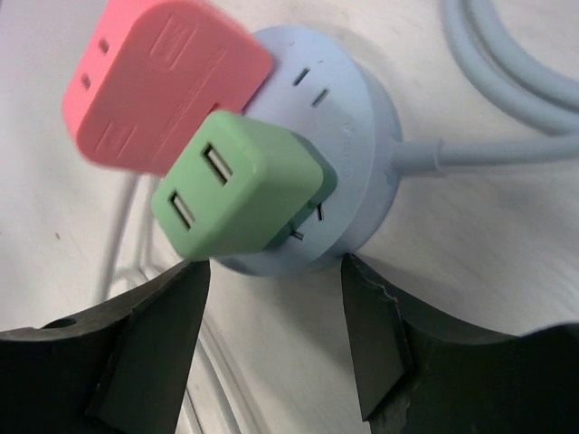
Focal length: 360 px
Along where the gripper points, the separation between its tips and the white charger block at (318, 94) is 32 millimetres.
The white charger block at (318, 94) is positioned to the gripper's right.
